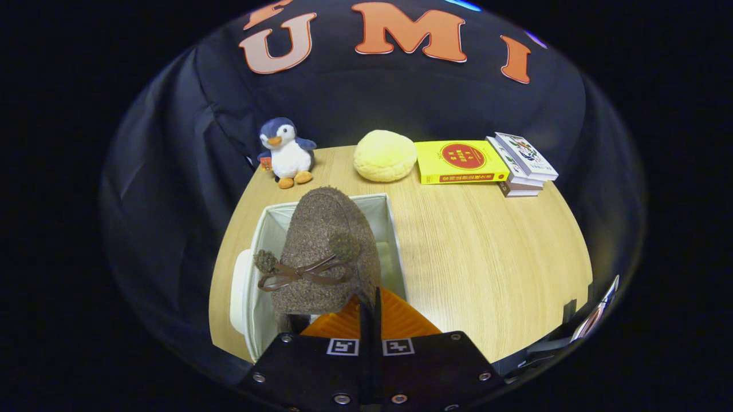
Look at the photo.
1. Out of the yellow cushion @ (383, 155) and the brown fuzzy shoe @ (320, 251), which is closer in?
The brown fuzzy shoe
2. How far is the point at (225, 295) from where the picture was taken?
11 in
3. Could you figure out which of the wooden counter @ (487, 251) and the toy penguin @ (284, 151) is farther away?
The toy penguin
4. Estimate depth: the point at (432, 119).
23 in
